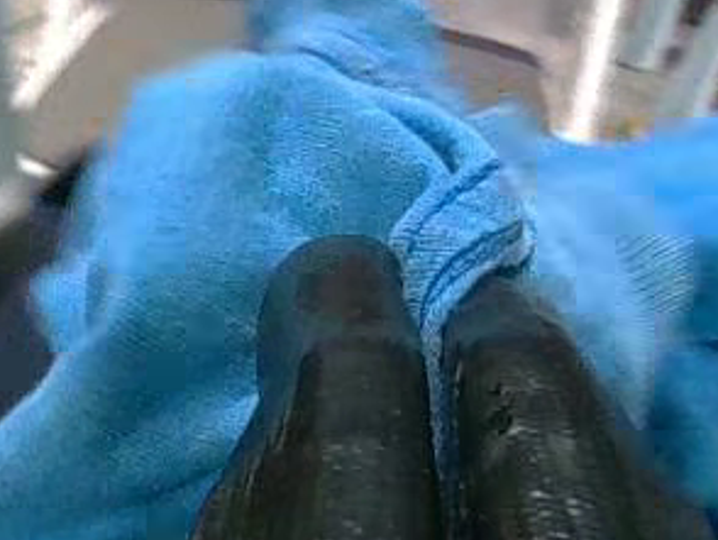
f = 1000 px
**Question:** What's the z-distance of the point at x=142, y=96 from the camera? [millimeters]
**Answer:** 125

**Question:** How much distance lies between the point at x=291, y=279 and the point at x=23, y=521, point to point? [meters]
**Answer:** 0.044

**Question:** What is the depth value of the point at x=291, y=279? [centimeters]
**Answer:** 8.8

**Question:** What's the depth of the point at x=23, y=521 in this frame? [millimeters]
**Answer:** 107

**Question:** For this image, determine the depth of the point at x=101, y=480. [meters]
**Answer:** 0.106

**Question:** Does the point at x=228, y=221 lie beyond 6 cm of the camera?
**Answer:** Yes.

